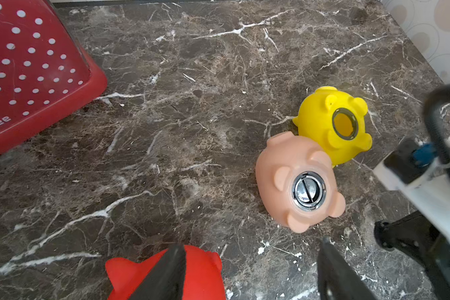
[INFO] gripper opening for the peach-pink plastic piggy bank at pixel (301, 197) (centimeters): 10
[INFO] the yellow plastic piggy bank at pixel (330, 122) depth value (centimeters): 32
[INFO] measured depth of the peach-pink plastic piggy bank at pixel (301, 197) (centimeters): 27
